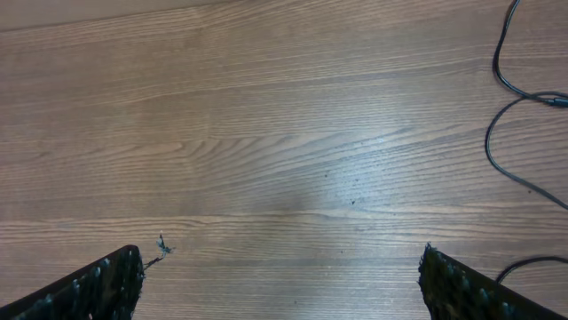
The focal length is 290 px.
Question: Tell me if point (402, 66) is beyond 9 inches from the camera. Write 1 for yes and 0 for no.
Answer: 1

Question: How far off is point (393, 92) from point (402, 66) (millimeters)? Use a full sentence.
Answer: The 3D distance between point (402, 66) and point (393, 92) comes to 46 millimeters.

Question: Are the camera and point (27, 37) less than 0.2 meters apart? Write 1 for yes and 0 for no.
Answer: 0

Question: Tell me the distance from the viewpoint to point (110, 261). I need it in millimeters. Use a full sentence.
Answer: Point (110, 261) lies at roughly 79 millimeters from the camera.

